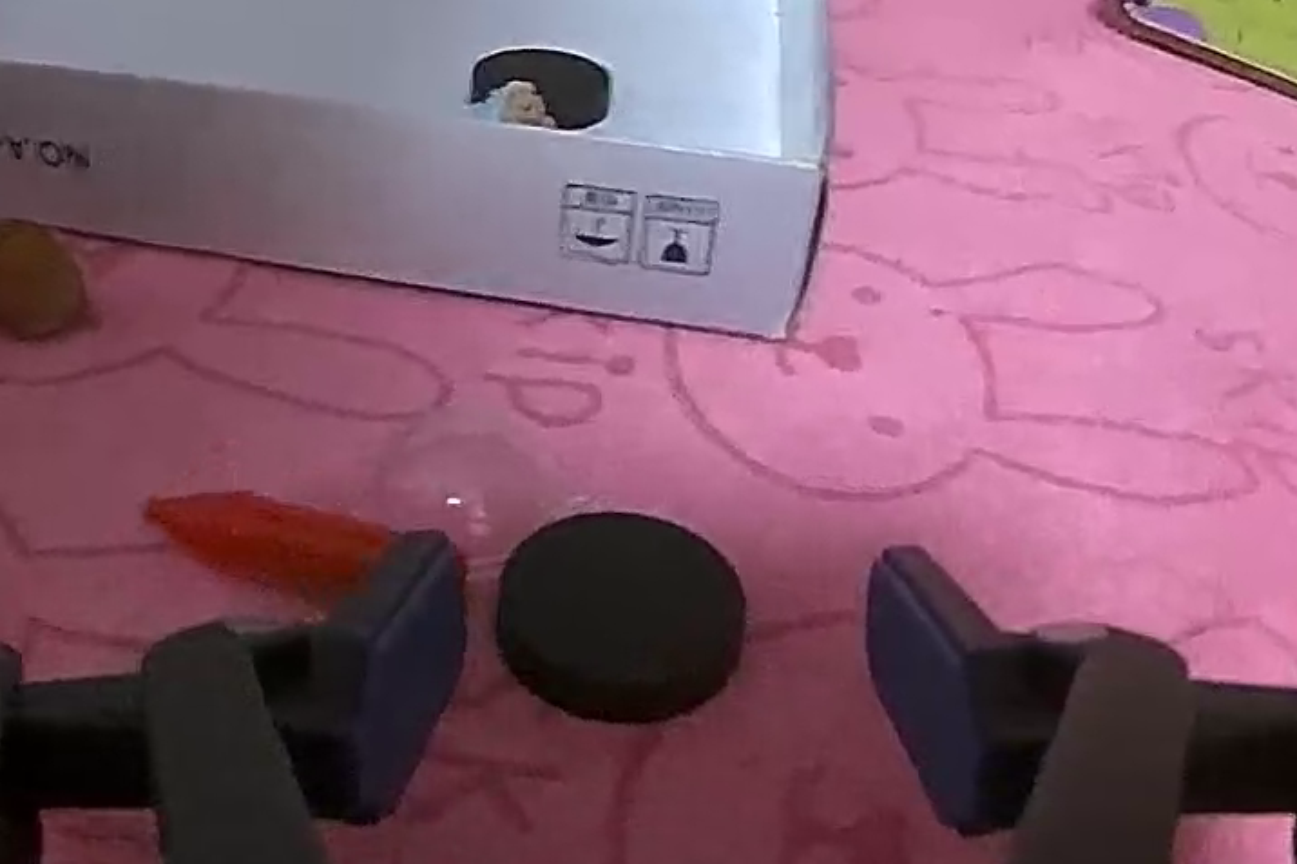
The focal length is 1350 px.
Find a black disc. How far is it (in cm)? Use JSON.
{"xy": [622, 616], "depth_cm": 17.1}
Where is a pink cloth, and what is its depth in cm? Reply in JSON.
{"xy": [1234, 390], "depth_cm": 24.7}
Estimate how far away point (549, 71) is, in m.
0.318
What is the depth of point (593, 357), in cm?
23.3
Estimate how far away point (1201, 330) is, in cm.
26.5
